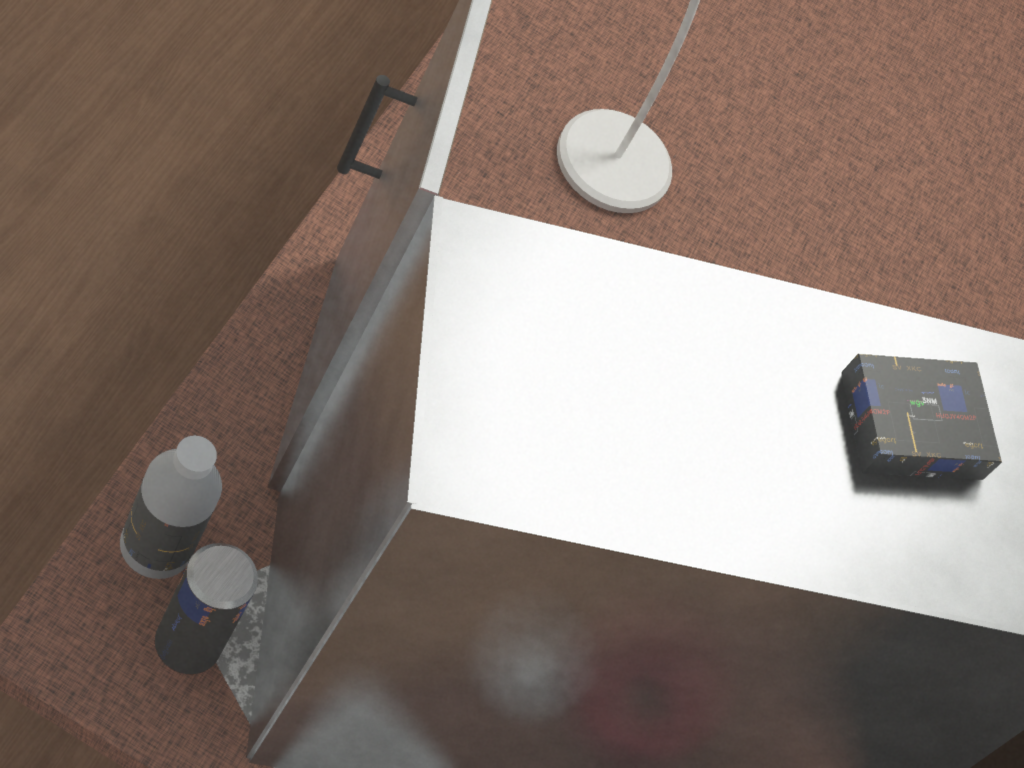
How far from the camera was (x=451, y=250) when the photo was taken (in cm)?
142.1

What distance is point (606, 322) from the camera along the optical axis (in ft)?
4.701

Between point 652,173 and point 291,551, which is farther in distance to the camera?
point 652,173

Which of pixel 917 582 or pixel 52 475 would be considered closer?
pixel 917 582

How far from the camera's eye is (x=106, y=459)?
265.9cm

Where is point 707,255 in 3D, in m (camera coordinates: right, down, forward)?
(0.187, -0.123, 2.077)

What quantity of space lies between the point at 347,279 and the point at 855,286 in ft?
1.969

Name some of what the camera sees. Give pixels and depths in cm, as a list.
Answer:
- box (920,417): 144.4 cm
- can (205,608): 159.0 cm

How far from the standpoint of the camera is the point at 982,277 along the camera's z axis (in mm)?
2179

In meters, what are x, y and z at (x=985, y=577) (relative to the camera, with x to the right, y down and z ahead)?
(0.311, 0.127, 1.430)

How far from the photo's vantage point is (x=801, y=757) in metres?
1.609

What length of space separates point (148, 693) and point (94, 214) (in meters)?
1.269

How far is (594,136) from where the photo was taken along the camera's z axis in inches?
81.92

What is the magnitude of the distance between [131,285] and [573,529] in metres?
1.557

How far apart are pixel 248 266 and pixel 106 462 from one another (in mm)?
358

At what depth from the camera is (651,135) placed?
2.105 meters

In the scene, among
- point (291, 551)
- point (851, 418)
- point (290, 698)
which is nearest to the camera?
point (851, 418)

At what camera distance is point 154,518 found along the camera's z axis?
1648 mm
